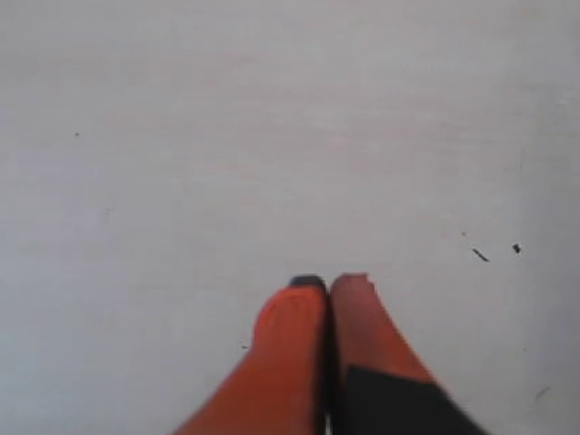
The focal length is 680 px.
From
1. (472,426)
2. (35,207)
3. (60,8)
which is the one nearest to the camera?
(472,426)

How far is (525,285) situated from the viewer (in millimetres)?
308

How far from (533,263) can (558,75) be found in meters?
0.100

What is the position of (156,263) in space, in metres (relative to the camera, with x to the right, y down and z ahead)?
(-0.057, 0.019, 0.300)

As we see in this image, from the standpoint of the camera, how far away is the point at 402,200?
314 mm

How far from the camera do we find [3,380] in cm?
28.6

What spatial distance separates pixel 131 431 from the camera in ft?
0.930

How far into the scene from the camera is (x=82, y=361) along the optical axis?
289mm

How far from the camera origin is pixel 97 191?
30.7cm

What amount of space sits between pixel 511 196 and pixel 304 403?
0.857ft

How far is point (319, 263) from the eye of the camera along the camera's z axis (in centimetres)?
30.5

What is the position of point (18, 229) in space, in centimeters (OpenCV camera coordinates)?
(-11.6, 0.5, 30.2)

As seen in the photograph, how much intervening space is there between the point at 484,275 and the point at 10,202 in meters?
0.211

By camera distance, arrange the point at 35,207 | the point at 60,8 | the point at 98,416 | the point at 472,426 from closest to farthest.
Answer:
the point at 472,426, the point at 98,416, the point at 35,207, the point at 60,8

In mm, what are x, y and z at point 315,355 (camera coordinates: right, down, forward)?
(3, 18, 91)

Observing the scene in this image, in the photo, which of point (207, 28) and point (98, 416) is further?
point (207, 28)

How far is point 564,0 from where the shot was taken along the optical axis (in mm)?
347

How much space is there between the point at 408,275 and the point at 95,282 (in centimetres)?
13.5

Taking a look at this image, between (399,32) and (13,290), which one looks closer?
(13,290)

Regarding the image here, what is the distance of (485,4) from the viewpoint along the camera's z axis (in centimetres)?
34.4

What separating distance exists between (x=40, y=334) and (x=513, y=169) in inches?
8.72

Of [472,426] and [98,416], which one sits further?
[98,416]

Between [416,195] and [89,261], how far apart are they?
0.485ft
